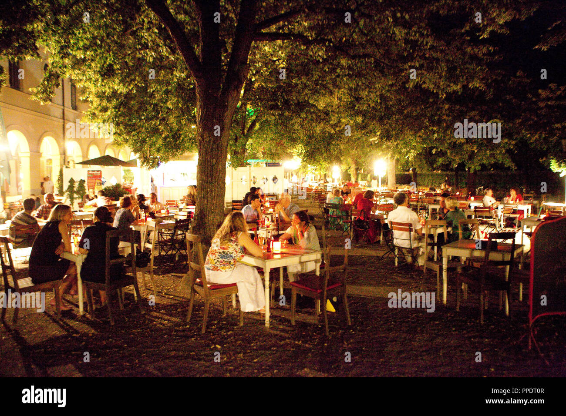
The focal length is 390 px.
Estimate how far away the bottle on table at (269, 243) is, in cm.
565.8
